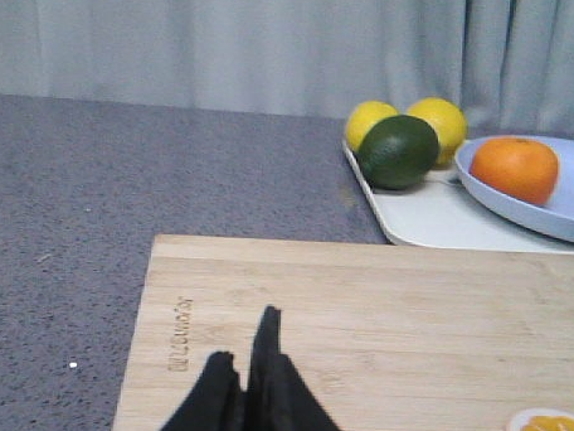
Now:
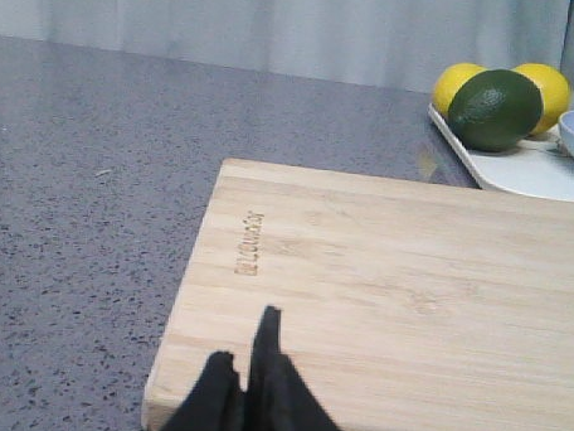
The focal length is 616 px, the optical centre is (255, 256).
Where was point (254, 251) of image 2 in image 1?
[185, 343]
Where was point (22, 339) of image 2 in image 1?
out of view
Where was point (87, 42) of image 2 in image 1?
[16, 92]
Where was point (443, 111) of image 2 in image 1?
[355, 151]
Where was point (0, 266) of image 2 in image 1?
out of view
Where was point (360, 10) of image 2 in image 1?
[276, 50]
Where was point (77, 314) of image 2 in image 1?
[33, 423]
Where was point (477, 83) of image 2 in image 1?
[380, 132]
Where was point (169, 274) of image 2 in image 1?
[112, 368]
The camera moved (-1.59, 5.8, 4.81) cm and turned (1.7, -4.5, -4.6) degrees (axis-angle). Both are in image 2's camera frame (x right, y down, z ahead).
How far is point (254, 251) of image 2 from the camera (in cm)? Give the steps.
Same point in image 1: (185, 343)
Lens distortion: small
Corrected for the turn = (185, 343) rotated by (-1.7, 4.5, 4.6) degrees = (226, 357)
Parallax in y = 357 − 251 = 106 px
Pixels from centre = 357 − 256 = 101 px
Depth = (focal length × move down − pixels from centre × move ahead) ÷ parallax = (616 × 5.8 − 101 × 4.81) ÷ 106 = (3572.8 − 485.81) ÷ 106 = 3086.99 ÷ 106 = 29.1 cm
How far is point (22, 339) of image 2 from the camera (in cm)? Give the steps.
Same point in image 1: out of view, so can't triangulate
Estimated depth ≈ 24.1 cm
